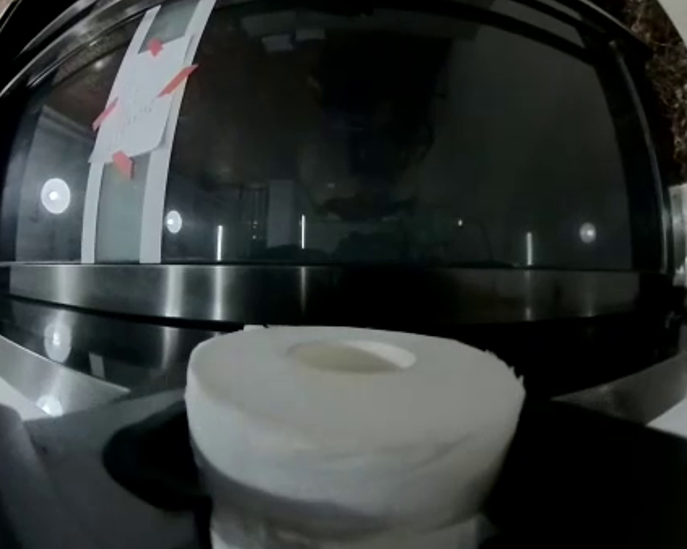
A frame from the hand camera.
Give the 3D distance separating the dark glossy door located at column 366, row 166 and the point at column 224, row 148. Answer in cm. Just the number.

23.8

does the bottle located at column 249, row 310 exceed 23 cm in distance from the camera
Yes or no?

no bottle visible

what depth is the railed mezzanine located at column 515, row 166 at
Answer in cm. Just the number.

can't see any railed mezzanine

